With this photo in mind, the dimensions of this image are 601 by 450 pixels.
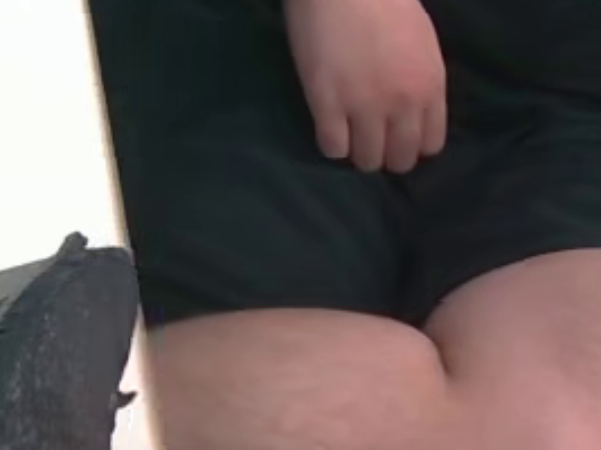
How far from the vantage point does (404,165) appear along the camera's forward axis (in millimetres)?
526

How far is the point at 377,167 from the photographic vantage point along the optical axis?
1.740 ft

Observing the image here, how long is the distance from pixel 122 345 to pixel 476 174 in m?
0.466

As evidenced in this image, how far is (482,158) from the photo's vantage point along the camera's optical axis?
56.7cm

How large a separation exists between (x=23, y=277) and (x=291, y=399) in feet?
0.587

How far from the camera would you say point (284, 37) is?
1.820 feet

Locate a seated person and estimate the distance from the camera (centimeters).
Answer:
[561,379], 26.5 centimeters

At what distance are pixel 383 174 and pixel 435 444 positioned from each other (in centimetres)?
30.3

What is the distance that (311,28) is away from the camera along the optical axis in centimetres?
48.7

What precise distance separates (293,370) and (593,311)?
10.0 cm

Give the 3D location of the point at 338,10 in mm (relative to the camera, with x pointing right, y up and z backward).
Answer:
(21, 115, -481)

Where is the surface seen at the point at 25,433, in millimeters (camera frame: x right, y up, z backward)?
(-22, -17, -72)

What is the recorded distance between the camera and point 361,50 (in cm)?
48.6

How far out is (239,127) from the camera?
0.532 meters

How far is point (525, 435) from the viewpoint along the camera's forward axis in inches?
10.06
